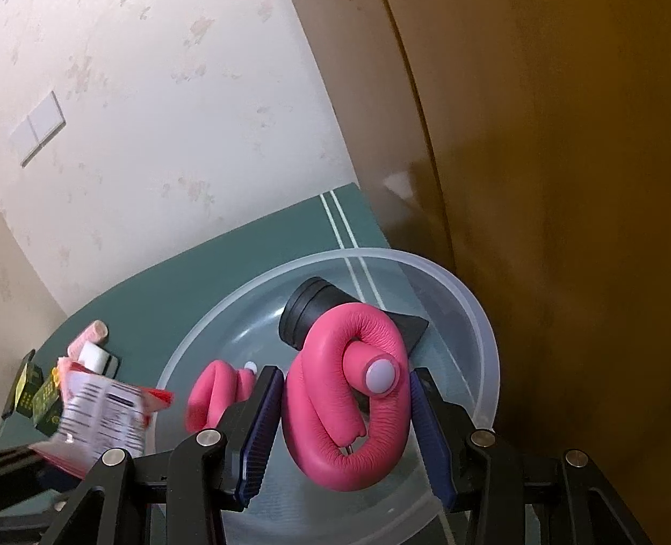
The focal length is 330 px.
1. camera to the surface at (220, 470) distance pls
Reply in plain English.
The range from the camera to the surface at (220, 470) is 0.065 m.
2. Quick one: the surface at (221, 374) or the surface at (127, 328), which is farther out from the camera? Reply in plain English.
Out of the surface at (127, 328) and the surface at (221, 374), the one further from the camera is the surface at (127, 328).
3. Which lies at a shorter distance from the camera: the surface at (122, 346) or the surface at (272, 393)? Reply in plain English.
The nearer to the camera, of the surface at (122, 346) and the surface at (272, 393), is the surface at (272, 393).
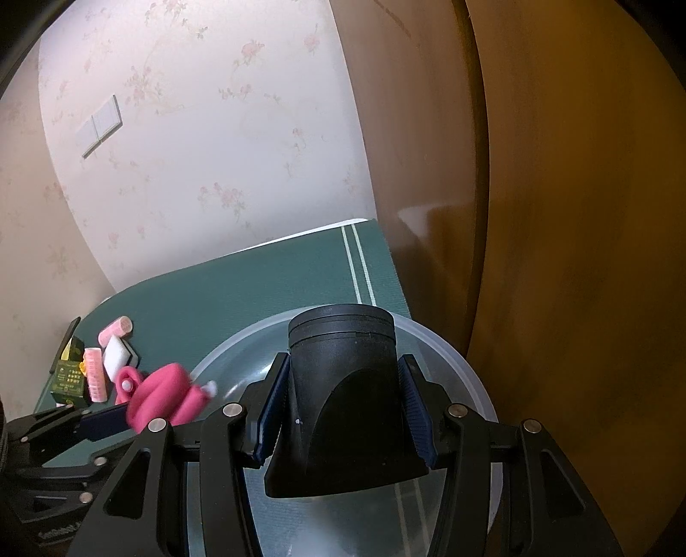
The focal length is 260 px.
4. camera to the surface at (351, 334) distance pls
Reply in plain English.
The range from the camera to the surface at (351, 334) is 0.095 m.
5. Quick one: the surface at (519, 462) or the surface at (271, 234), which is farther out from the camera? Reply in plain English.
Out of the surface at (271, 234) and the surface at (519, 462), the one further from the camera is the surface at (271, 234).
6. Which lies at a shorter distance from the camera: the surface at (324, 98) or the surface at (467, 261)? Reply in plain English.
The nearer to the camera, of the surface at (324, 98) and the surface at (467, 261), is the surface at (467, 261).
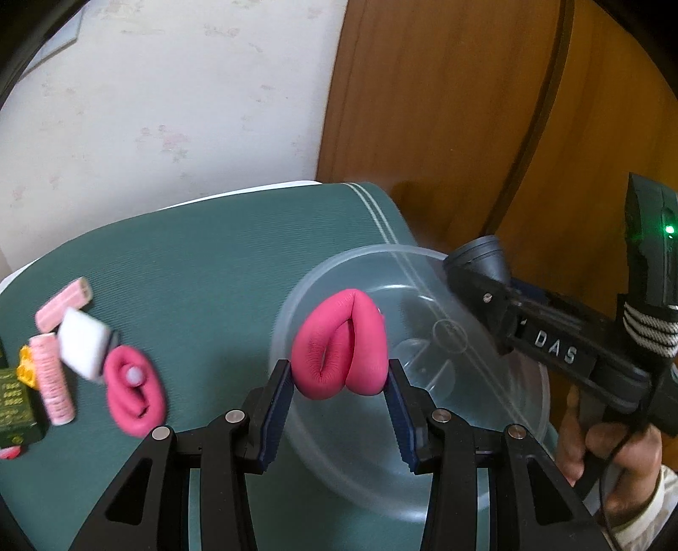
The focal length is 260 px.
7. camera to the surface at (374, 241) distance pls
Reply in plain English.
The range from the camera to the surface at (374, 241) is 0.276 m.
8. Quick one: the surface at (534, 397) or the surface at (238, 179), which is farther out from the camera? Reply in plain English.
Out of the surface at (238, 179) and the surface at (534, 397), the one further from the camera is the surface at (238, 179).
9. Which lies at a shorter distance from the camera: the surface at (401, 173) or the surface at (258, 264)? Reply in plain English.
The nearer to the camera, of the surface at (401, 173) and the surface at (258, 264), is the surface at (258, 264).
